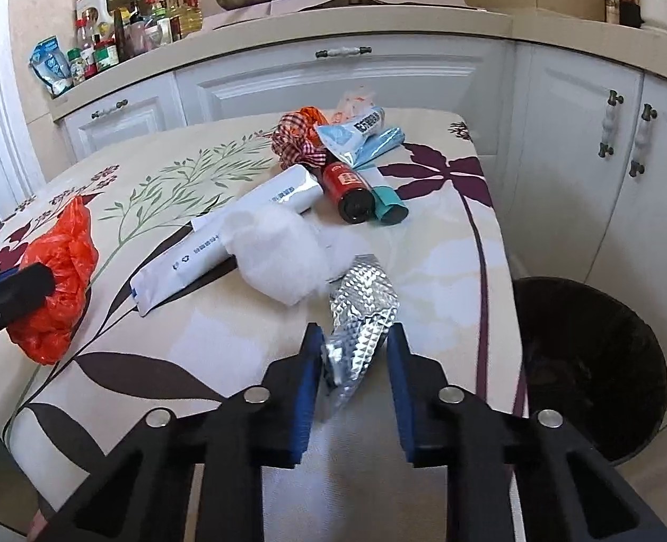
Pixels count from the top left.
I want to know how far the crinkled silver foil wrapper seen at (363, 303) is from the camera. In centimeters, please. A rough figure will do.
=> Maybe 13 centimeters.
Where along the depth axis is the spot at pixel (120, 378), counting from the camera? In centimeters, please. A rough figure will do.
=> Approximately 13 centimeters.
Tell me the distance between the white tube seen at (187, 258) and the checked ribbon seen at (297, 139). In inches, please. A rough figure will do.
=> I get 4 inches.
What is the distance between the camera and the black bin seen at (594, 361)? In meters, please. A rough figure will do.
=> About 0.34 meters from the camera.
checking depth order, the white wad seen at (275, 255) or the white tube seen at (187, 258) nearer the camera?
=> Should be the white wad.
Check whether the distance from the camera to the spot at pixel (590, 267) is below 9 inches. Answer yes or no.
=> no
